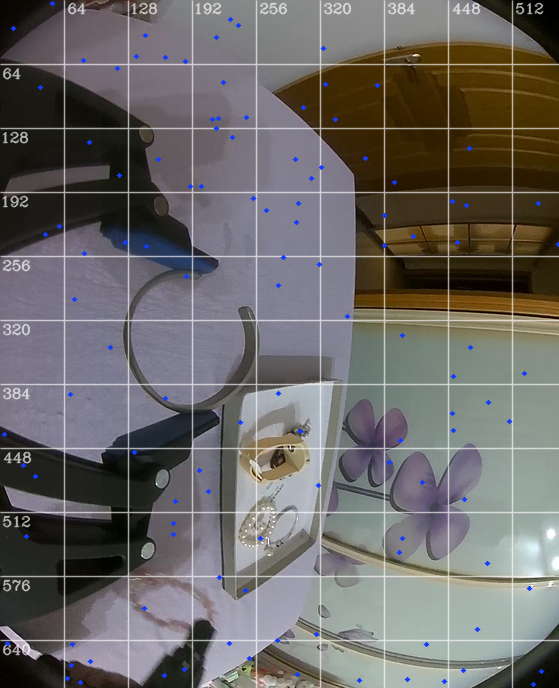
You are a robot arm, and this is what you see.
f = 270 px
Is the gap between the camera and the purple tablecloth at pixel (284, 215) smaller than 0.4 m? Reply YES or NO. YES.
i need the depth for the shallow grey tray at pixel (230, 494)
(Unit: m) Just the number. 0.22
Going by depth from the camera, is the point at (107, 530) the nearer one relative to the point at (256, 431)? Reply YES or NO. YES.
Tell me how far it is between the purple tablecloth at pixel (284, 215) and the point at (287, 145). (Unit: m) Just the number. 0.11
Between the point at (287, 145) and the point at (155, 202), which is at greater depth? point at (287, 145)
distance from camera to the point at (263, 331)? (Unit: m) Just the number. 0.27
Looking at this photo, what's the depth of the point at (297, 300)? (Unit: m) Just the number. 0.31
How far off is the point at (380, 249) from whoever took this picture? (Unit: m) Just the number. 2.81
